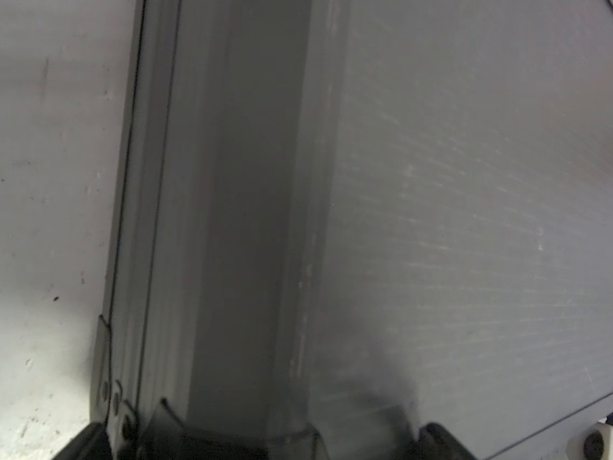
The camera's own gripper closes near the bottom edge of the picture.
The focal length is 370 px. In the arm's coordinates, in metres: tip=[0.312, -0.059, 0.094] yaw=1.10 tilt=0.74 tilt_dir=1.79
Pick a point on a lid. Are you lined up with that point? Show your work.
Lid: at (459, 199)
Spot straight below the gripper: (269, 443)
Error right in the image ≈ 0.049 m
Error up in the image ≈ 0.060 m
Image right, in the arm's axes = (cos(yaw), sin(yaw)) = (cos(1.10), sin(1.10)) = (0.454, 0.891)
Image up, in the arm's axes = (-sin(yaw), cos(yaw)) = (-0.891, 0.454)
Move = error right × image right + error up × image up = 0.049 × (0.454, 0.891) + 0.060 × (-0.891, 0.454) = (-0.031, 0.071) m
Goal = tip + move = (0.312, -0.059) + (-0.031, 0.071) = (0.281, 0.012) m
Distance to move = √((-0.031)² + 0.071²) = 0.077 m
Lined up (within 0.02 m)? 0.077 ≥ 0.02, so no
